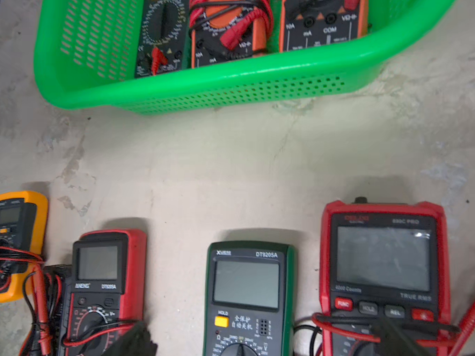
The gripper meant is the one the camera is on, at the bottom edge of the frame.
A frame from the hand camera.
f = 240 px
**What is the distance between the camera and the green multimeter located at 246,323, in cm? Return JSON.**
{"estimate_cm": 20.5}

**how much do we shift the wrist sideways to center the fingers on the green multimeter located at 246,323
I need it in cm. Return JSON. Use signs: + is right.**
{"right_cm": -1.6}

